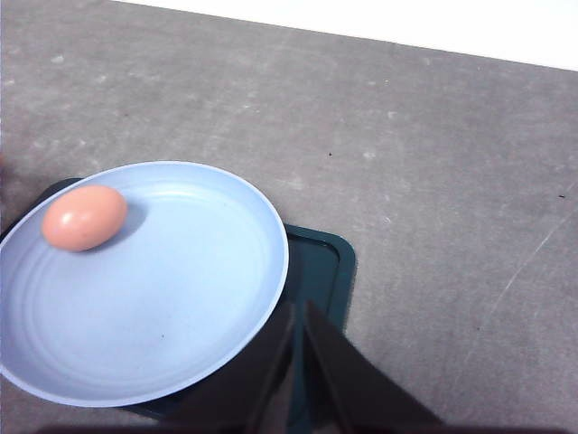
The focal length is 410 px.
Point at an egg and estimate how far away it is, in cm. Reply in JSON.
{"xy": [85, 217], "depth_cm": 28.7}
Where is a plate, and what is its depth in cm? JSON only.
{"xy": [125, 321], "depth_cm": 27.3}
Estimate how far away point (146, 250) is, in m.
0.312
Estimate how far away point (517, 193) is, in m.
0.393
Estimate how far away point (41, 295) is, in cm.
28.1
